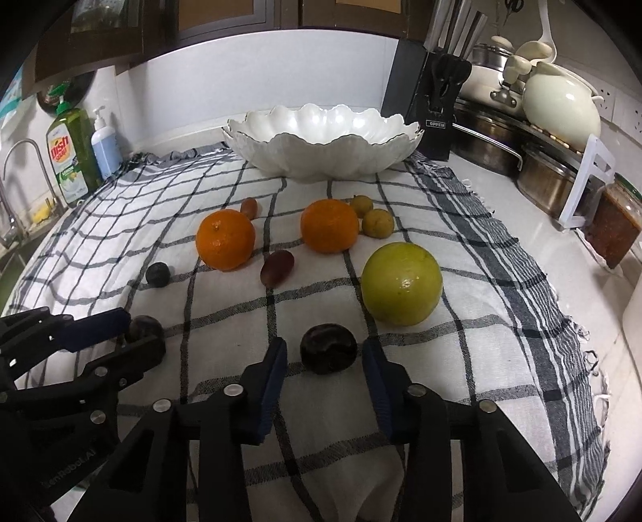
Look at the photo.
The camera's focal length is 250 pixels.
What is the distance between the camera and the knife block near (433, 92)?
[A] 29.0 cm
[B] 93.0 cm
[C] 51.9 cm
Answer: A
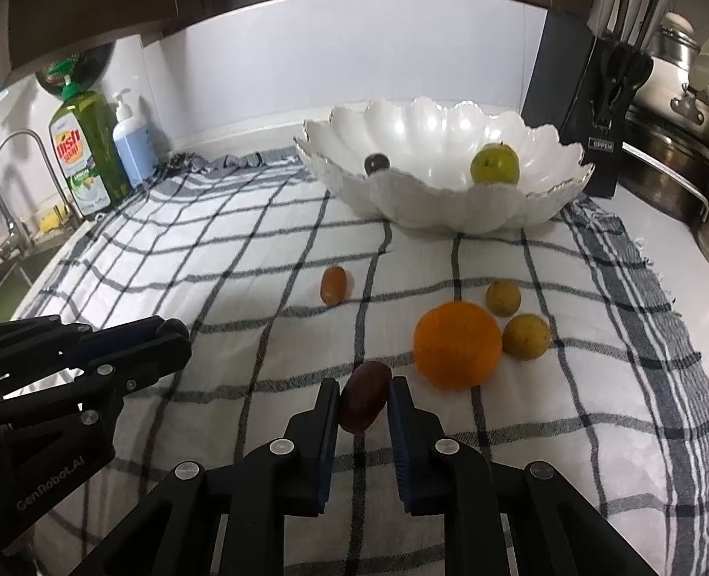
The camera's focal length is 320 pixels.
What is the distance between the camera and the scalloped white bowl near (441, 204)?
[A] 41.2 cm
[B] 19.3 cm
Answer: B
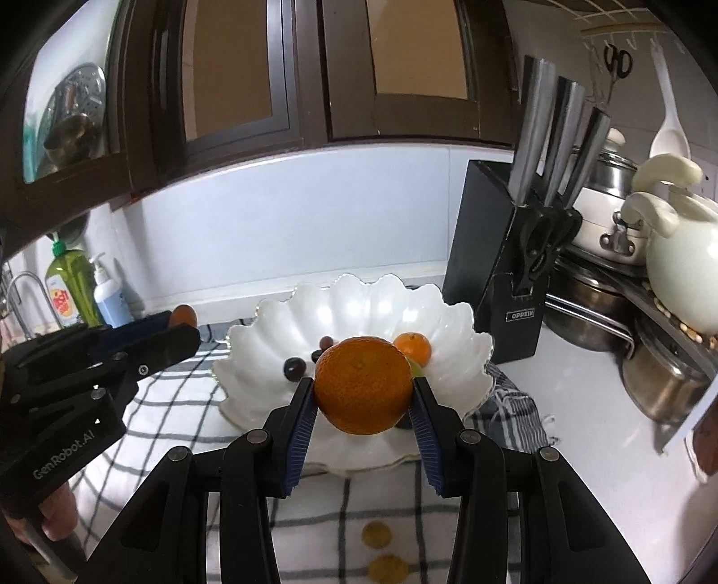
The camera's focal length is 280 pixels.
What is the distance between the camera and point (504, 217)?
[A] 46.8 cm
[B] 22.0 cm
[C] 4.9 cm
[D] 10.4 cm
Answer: B
